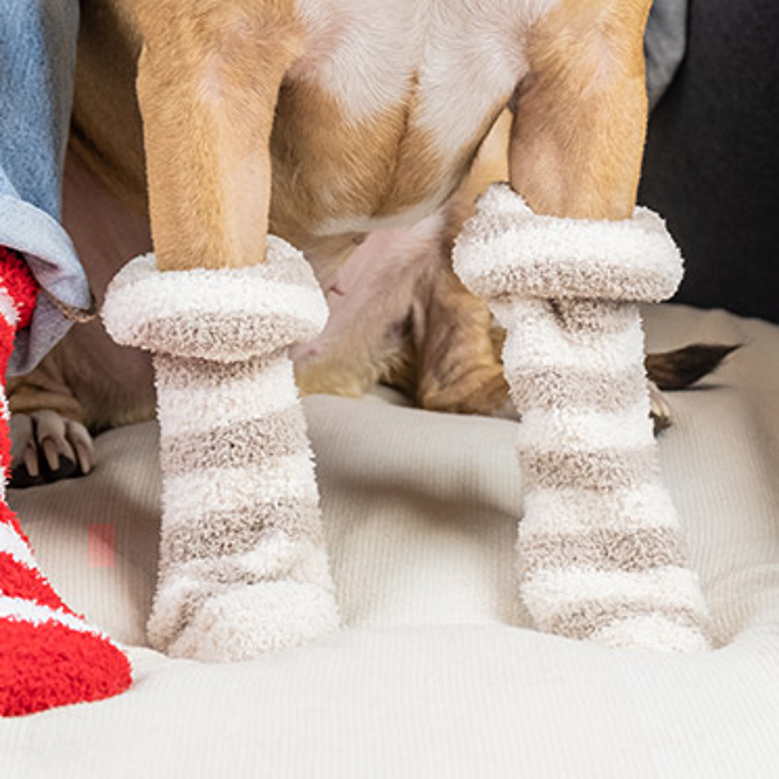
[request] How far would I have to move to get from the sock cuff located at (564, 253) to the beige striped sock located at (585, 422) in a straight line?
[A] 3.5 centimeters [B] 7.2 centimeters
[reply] B
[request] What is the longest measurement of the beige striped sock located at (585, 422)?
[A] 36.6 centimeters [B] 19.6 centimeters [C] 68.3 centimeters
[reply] B
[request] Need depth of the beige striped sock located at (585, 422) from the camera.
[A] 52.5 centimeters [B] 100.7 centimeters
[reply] B
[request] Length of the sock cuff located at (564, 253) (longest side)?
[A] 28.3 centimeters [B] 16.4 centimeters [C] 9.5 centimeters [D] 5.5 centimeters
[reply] C
